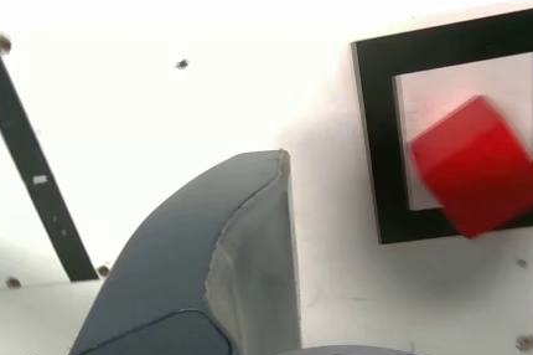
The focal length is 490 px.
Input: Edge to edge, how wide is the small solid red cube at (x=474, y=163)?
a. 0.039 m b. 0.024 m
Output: a
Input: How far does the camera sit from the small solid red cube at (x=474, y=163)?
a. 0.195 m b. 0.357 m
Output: a
